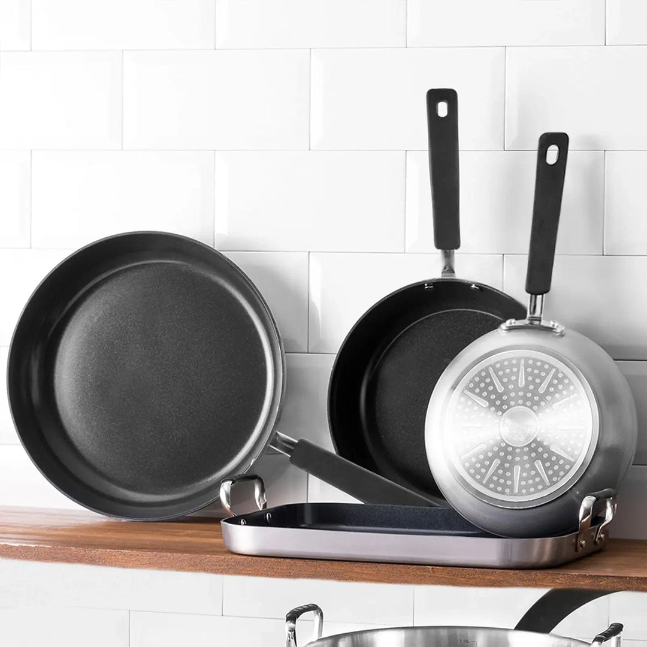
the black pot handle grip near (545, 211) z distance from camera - 136 centimetres.
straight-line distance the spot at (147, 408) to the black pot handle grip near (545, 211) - 45 centimetres.
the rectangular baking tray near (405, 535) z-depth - 127 centimetres.
